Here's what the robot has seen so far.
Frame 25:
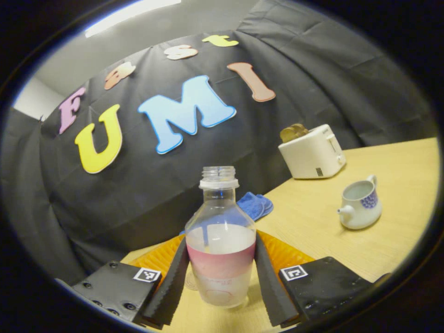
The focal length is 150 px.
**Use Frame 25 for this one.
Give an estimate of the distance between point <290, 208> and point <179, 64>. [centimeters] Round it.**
93

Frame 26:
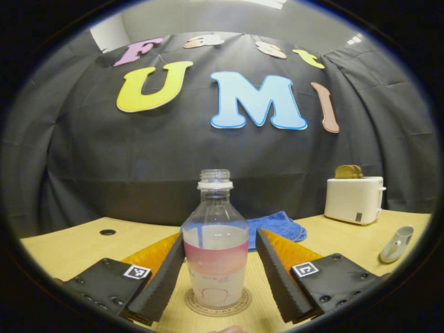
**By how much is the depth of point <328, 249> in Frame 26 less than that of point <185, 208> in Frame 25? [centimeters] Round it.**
34

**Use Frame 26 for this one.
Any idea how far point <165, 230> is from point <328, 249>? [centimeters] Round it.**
50

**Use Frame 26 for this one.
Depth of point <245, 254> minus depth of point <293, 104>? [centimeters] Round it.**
-40

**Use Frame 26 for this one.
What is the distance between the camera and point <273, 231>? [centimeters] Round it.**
37

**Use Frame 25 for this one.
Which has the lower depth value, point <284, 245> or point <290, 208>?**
point <284, 245>

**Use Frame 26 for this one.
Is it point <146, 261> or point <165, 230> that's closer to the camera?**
point <146, 261>

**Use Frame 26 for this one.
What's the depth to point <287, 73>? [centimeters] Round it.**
55

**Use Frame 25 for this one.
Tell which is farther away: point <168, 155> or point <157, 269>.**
point <168, 155>

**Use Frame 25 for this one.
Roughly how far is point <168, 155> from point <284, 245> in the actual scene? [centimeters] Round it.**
56

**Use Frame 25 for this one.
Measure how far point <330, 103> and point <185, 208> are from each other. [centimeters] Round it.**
101

